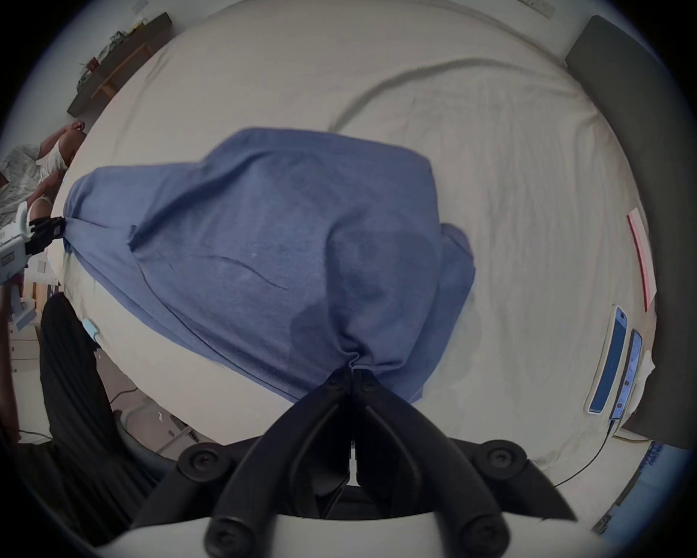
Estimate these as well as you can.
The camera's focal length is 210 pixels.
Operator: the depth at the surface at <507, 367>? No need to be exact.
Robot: 6 inches
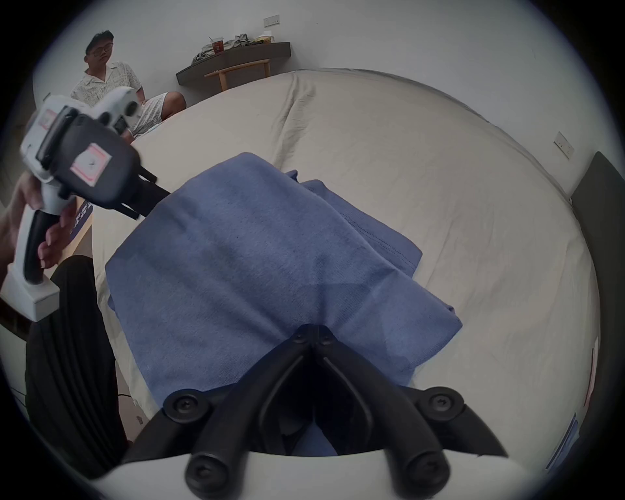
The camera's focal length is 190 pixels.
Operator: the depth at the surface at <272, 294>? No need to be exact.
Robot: 5 inches
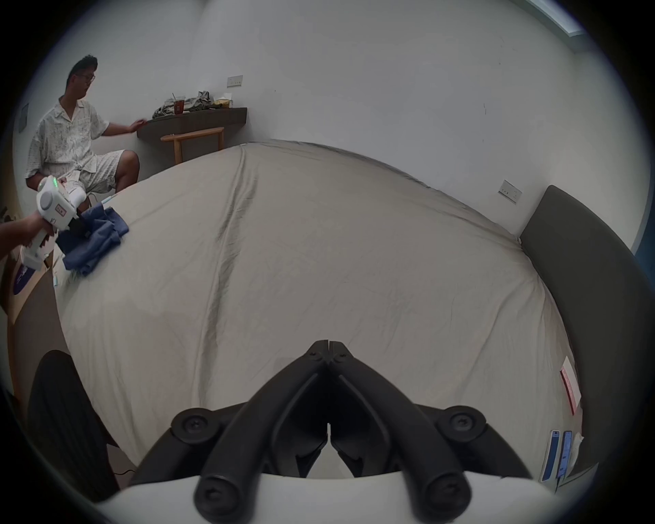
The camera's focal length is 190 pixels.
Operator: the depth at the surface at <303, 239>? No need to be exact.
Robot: 16 inches
